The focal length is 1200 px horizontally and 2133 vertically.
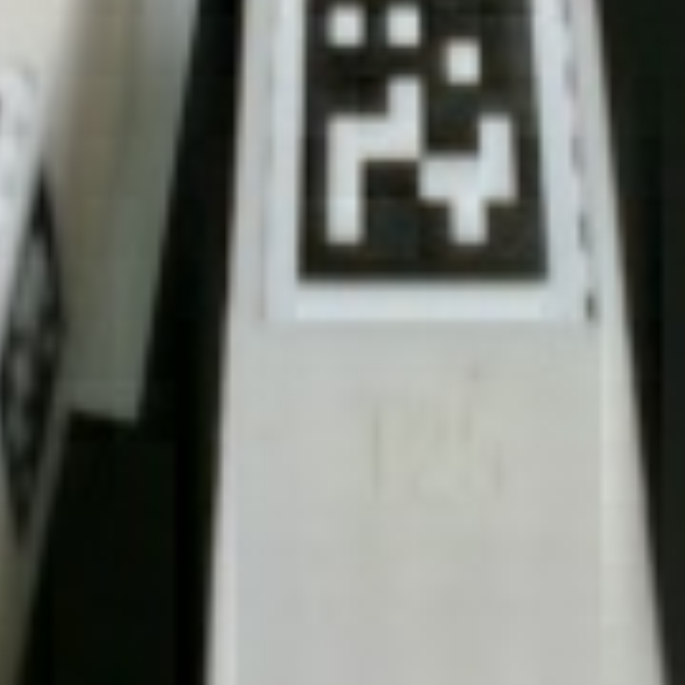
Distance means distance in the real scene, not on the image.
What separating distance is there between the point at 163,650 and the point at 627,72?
0.09 m

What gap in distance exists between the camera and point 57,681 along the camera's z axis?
0.15 meters

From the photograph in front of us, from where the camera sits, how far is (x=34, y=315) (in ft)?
0.47

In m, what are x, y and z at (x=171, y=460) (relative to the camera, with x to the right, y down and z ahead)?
(-0.023, 0.009, 0.161)

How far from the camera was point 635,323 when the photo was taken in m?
0.17

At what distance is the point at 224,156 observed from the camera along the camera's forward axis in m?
0.18

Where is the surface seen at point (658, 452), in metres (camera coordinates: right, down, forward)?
(0.044, 0.009, 0.166)

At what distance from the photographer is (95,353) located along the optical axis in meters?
0.17

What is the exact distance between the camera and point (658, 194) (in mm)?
182

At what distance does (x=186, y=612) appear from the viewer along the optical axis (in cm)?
15.4

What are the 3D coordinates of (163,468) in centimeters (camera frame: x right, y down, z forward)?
(-2.4, 0.9, 16.1)

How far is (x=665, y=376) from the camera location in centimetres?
17.0

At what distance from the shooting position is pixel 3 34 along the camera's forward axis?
14.5 cm
